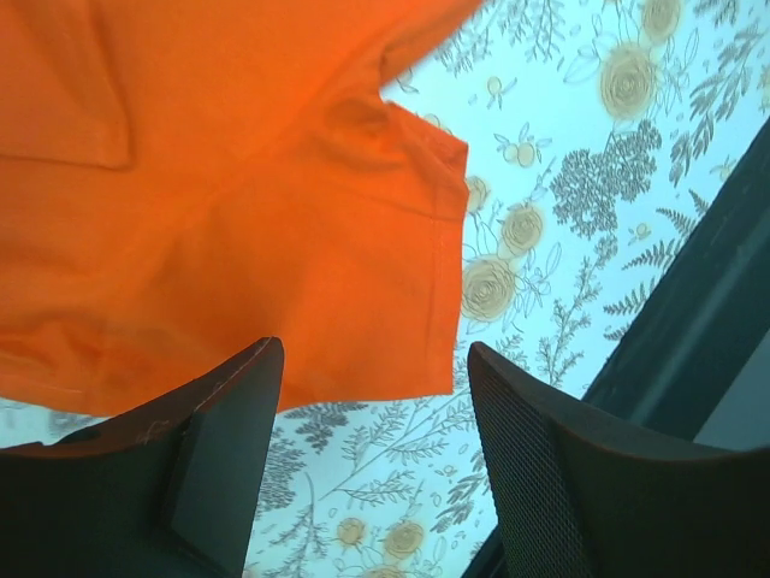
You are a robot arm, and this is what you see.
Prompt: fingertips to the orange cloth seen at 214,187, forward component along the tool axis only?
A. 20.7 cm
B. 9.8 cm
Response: B

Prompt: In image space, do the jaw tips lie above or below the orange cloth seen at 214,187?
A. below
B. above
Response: A

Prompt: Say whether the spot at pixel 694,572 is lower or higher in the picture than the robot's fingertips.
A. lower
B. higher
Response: A

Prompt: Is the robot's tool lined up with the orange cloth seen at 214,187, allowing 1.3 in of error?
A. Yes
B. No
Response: B

